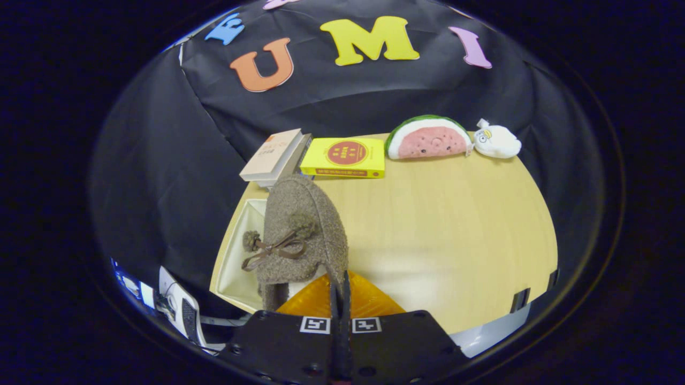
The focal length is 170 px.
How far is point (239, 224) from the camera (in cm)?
34.1
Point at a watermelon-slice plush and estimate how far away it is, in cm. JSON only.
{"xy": [429, 135], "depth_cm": 46.8}
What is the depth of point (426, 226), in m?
0.389
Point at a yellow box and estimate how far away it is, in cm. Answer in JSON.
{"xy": [339, 156], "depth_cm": 55.9}
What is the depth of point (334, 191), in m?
0.545
